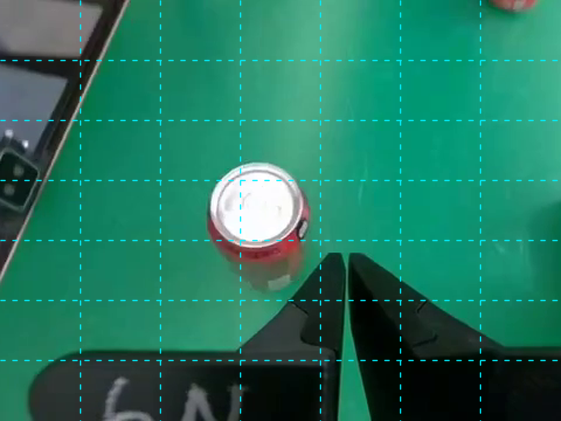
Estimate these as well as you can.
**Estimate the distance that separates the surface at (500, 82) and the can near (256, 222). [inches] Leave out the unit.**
13.9

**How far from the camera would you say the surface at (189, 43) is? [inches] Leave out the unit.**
17.2

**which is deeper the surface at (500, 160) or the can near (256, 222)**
surface at (500, 160)

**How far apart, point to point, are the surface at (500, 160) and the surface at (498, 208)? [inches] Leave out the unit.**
2.1

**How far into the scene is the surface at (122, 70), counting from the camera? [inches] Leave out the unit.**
16.8

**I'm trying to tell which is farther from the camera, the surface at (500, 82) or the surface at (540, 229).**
surface at (500, 82)

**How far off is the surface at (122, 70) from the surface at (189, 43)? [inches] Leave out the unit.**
3.1

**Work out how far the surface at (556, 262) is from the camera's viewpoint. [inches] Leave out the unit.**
12.9

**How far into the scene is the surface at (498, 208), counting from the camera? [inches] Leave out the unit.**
13.8

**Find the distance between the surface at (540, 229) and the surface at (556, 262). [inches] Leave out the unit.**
1.3

